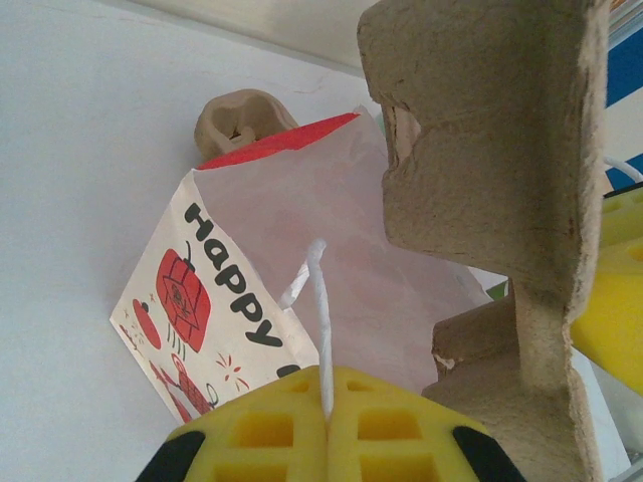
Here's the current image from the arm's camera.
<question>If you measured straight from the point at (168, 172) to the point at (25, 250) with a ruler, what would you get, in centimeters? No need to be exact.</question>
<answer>Approx. 15 centimeters</answer>
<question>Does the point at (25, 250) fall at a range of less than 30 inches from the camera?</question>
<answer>Yes</answer>
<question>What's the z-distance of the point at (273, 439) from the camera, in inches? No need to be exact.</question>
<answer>Approx. 3 inches</answer>
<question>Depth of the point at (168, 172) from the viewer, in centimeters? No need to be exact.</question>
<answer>Approx. 43 centimeters</answer>
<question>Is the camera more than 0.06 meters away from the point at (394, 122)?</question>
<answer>Yes</answer>
